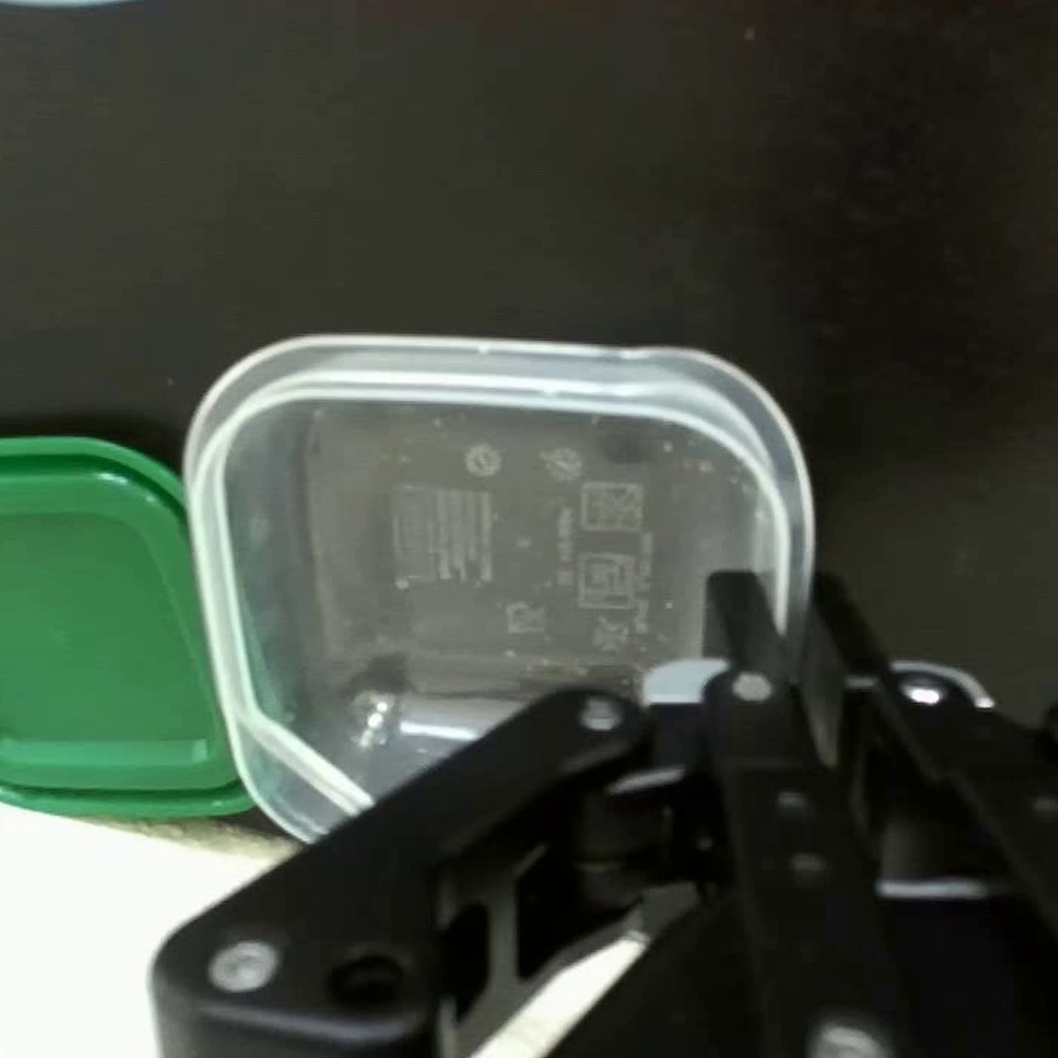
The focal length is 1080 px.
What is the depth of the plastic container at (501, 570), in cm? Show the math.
Actual size ≈ 10.4 cm
Edges: (209, 627), (764, 389)
Size in pixels = √((764 - 209)² + (627 - 389)²) = 604 px
Depth = focal length × actual size / size in pixels = 1080 × 10.4 / 604 = 18.6 cm
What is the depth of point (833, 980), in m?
0.07
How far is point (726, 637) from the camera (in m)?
0.15
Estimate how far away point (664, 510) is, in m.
0.18
